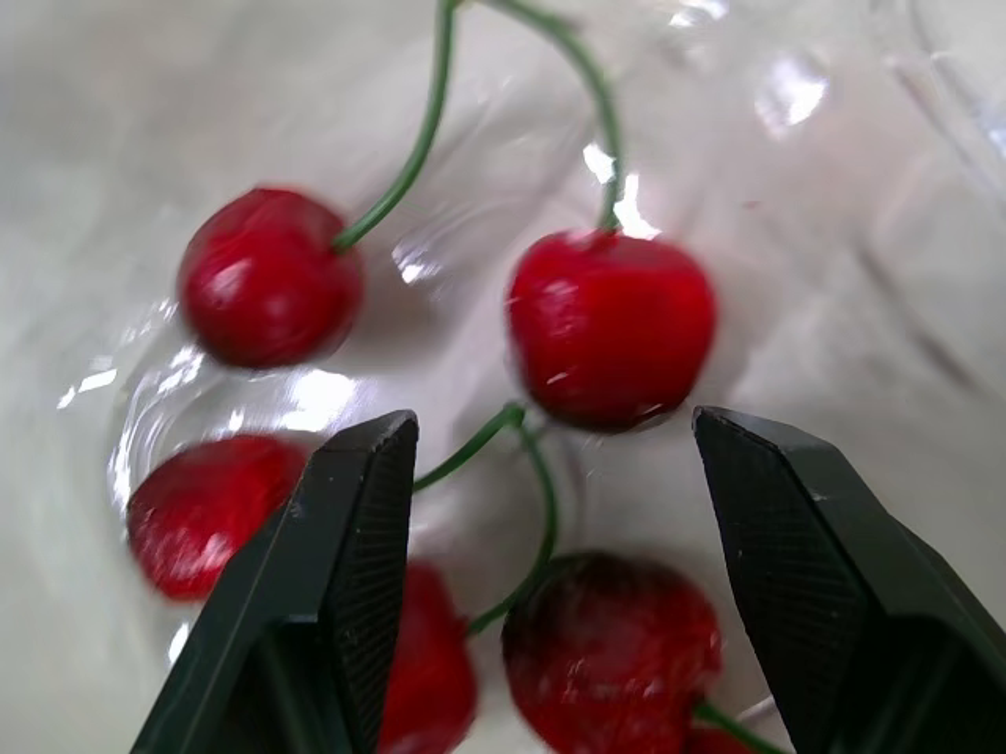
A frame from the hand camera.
Q1. What's the actual width across the red cherry at pixel (268, 294)? (in inches) A rough figure will do. Write numbers in words.
A1. One inch.

